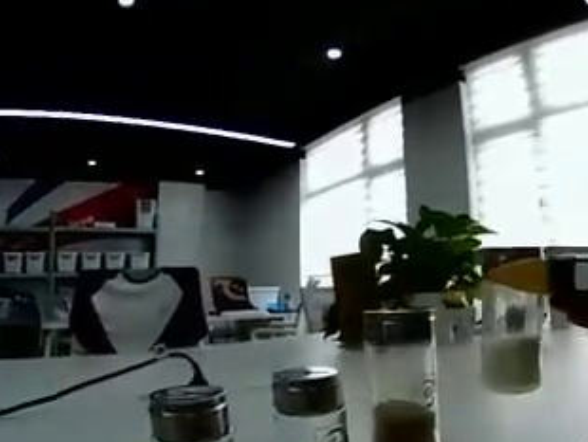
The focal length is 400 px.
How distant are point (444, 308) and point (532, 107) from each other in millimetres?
2131

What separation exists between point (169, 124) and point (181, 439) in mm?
3880

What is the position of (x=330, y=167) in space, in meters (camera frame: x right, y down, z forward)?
(0.384, -0.571, 4.276)

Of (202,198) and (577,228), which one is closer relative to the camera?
(577,228)

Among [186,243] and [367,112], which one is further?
[186,243]

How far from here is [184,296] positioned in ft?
3.997

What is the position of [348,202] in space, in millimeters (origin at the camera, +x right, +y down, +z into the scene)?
(533, -189, 3955)

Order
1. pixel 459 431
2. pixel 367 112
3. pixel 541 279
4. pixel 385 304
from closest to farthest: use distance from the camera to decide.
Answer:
1. pixel 541 279
2. pixel 459 431
3. pixel 385 304
4. pixel 367 112

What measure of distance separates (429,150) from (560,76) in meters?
1.208

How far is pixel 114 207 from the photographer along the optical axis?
16.451ft

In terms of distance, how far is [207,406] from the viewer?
0.177m

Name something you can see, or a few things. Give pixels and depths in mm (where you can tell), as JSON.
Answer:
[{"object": "potted plant", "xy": [429, 257], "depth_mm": 965}, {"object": "black cable", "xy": [50, 393]}]

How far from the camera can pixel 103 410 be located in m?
0.439

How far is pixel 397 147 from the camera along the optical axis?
11.288 ft

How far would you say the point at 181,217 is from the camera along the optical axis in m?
5.325

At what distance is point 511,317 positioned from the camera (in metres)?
0.261

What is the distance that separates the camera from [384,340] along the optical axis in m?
0.264

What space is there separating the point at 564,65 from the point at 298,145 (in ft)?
9.964
